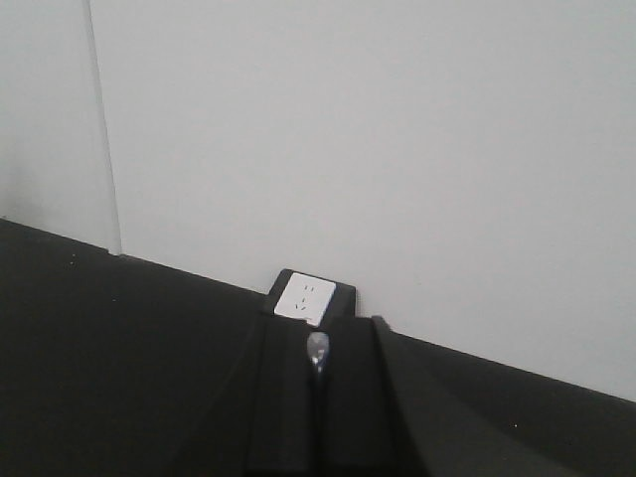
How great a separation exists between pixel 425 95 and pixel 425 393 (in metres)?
0.657

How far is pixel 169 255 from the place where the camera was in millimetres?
1045

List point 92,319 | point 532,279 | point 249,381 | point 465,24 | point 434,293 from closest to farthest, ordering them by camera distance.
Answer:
1. point 249,381
2. point 465,24
3. point 532,279
4. point 434,293
5. point 92,319

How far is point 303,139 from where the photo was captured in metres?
0.805

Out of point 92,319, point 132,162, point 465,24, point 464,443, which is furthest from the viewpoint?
point 132,162

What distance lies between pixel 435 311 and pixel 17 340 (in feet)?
2.226

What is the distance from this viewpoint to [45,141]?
1106mm

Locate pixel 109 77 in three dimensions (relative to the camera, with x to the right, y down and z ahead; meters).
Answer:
(-0.401, -0.284, 0.955)

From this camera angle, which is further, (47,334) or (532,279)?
(47,334)

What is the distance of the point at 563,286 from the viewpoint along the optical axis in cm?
69.3

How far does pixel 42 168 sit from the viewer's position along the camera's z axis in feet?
3.744

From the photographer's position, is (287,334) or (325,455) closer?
(325,455)

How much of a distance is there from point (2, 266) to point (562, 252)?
1.062 metres

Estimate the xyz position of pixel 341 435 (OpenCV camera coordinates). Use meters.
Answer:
(0.004, 0.035, 0.082)

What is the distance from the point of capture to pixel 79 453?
593 millimetres

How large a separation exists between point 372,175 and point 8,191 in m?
0.972

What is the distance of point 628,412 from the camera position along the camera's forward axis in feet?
2.237

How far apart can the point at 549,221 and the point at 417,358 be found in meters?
0.286

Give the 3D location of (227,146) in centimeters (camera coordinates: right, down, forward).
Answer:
(-16.2, -13.9, 88.1)

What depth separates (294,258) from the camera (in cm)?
89.6

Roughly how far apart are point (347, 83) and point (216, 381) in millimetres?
482

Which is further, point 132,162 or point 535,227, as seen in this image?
point 132,162

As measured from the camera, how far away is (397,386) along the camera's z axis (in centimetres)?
8.8
